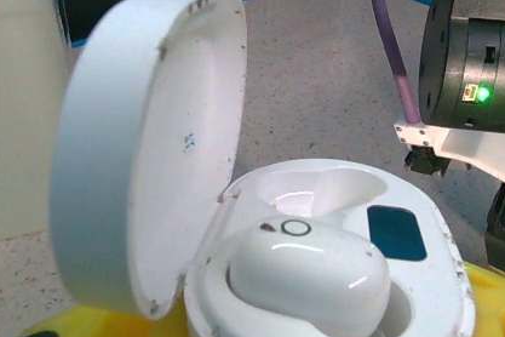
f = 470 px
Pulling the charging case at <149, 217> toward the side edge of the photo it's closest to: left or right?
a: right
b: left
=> b: left
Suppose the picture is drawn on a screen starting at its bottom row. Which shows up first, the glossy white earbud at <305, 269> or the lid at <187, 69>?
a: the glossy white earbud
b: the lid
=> a: the glossy white earbud
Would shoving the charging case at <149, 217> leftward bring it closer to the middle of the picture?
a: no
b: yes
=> a: no
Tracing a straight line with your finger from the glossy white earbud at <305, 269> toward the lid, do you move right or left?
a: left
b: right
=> a: left
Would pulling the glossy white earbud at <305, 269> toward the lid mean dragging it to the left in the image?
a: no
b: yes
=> b: yes
